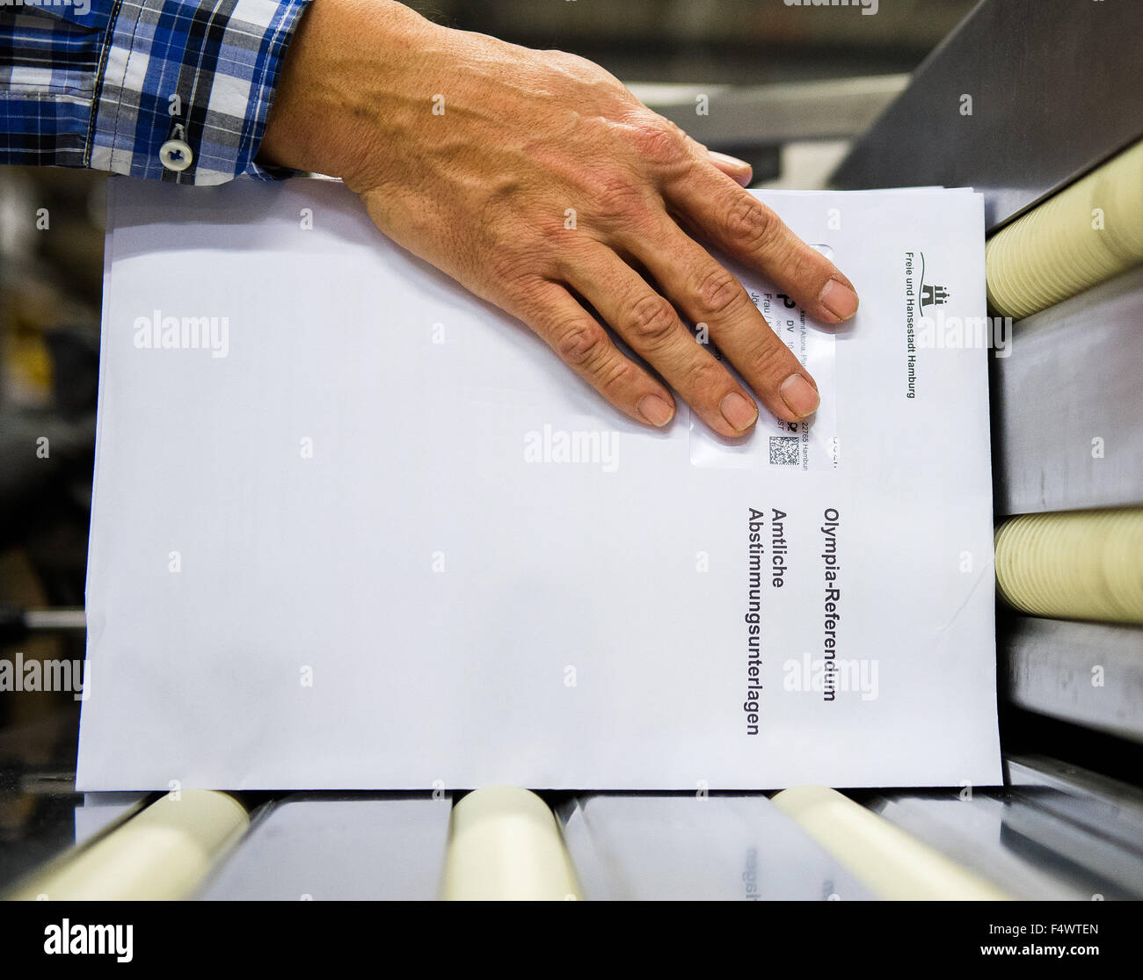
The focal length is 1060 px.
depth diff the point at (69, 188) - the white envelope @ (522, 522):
12.8 cm
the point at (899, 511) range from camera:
39.3 cm
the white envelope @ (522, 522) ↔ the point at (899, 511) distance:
13.9 cm
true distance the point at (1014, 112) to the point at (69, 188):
42.2 cm
